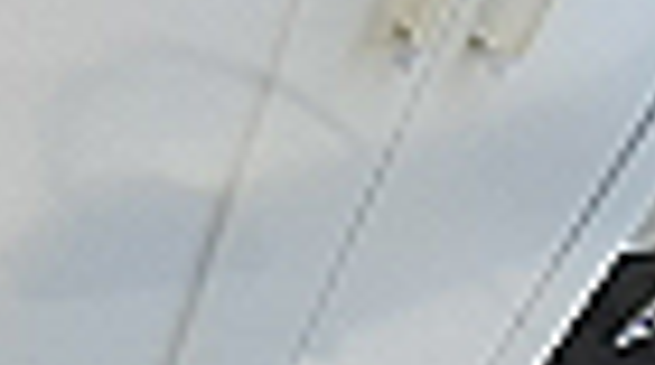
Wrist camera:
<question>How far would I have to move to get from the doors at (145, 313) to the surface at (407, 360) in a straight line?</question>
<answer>29.6 centimetres.</answer>
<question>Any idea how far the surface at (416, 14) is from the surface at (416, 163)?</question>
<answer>13.1 centimetres.</answer>
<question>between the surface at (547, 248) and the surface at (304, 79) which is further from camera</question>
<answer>The surface at (547, 248).</answer>
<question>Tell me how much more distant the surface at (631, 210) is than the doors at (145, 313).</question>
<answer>28.6 centimetres.</answer>
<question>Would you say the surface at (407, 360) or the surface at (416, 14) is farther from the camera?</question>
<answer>The surface at (407, 360).</answer>
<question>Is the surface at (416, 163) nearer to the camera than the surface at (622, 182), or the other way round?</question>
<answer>The surface at (416, 163).</answer>
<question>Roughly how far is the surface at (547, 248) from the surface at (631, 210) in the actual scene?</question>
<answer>10.7 centimetres.</answer>
